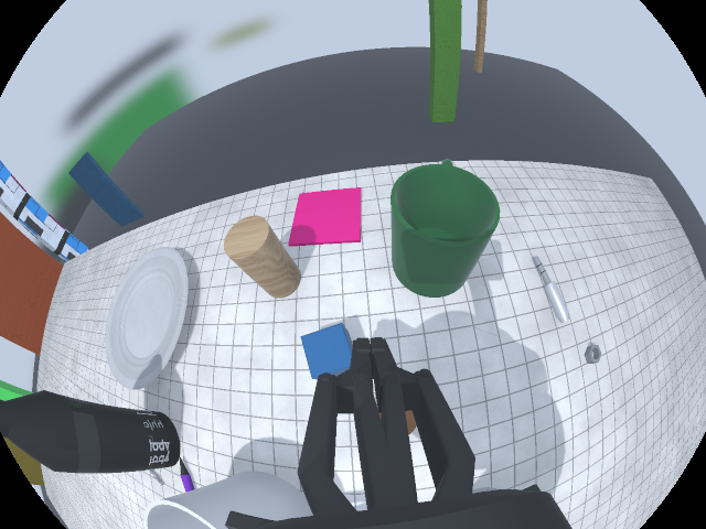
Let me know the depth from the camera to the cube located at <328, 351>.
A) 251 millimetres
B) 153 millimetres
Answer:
B)
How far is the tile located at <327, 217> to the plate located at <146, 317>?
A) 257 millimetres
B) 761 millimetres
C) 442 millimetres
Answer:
A)
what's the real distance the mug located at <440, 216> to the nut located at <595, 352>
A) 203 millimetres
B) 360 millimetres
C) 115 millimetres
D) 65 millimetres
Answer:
A)
